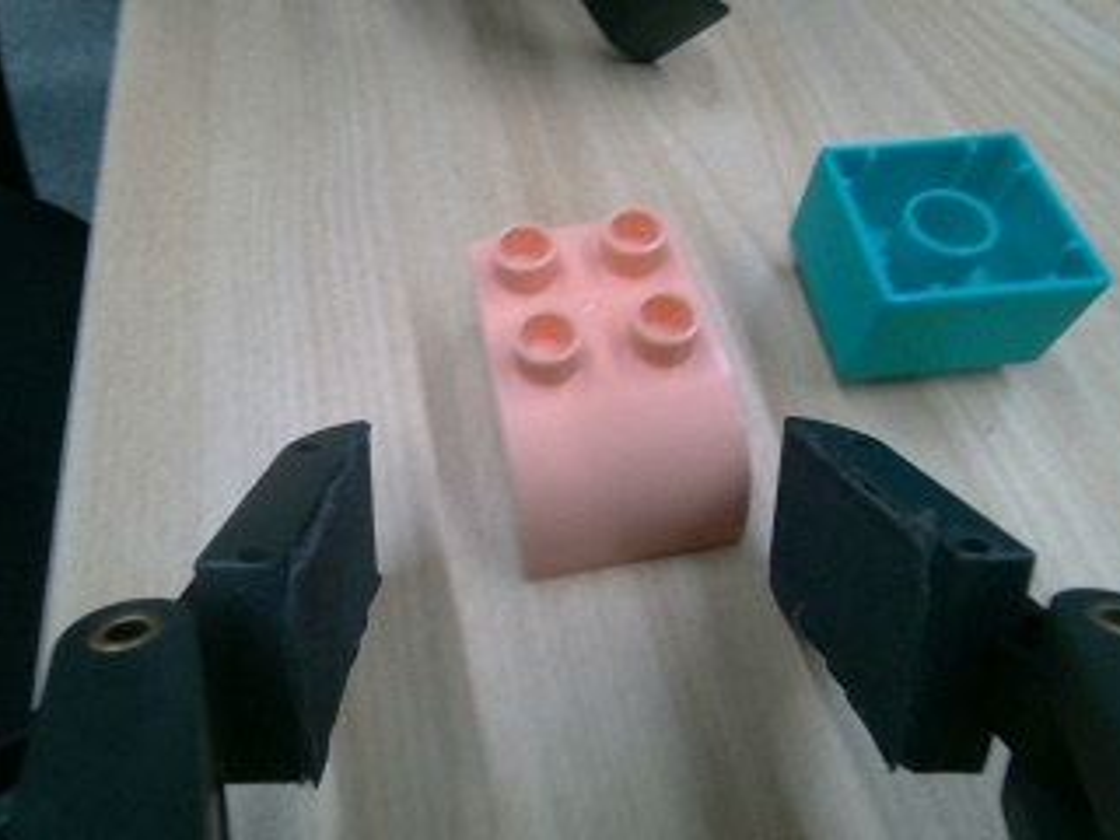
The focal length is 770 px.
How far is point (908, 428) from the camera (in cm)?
11.8
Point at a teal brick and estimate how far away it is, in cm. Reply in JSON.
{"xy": [946, 253], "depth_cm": 10.7}
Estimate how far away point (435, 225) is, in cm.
14.3
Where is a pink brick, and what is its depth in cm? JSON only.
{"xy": [610, 397], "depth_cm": 9.7}
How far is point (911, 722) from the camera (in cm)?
6.7
